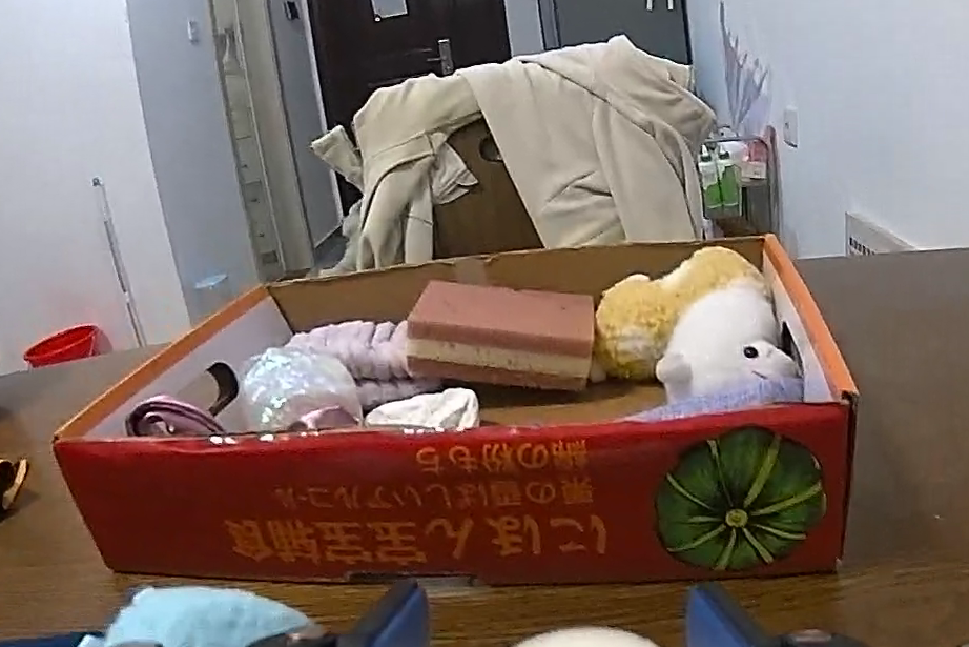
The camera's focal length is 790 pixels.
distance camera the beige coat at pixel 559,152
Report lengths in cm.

108.0 cm

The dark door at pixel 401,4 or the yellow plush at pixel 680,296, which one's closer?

The yellow plush

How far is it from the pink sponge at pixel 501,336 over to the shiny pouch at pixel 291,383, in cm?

11.2 cm

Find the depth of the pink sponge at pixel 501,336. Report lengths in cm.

40.9 cm

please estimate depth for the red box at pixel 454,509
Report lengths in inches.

10.8 in

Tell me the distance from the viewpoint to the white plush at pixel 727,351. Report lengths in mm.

354 mm

